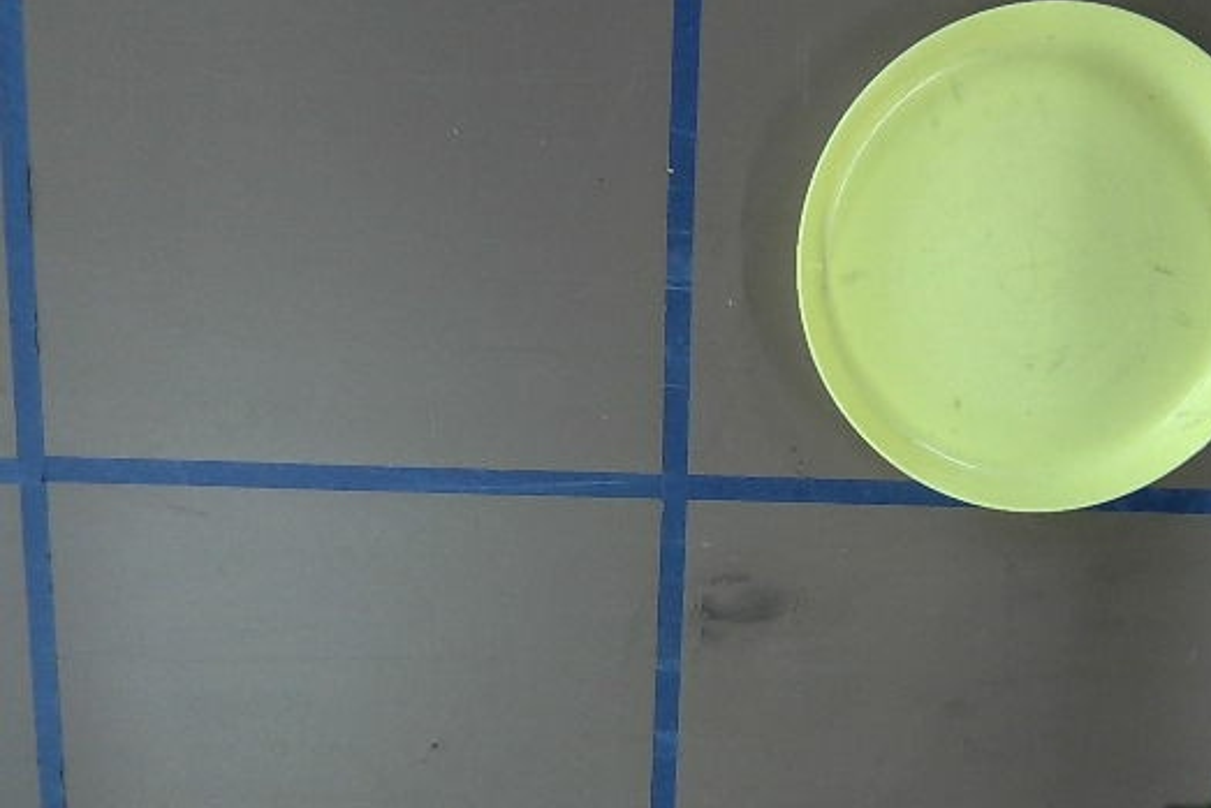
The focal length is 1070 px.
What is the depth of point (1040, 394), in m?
0.414
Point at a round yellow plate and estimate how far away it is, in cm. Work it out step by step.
Pixel: (1047, 234)
Endpoints: (1027, 510), (1063, 0)
Size in pixels = √((1063 − 1027)² + (510 − 0)²) = 511 px
True size ≈ 18.6 cm
Distance = focal length × true size / size in pixels = 1070 × 18.6 / 511 = 38.9 cm
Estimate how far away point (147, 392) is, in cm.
40.2
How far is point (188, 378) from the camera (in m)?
0.402
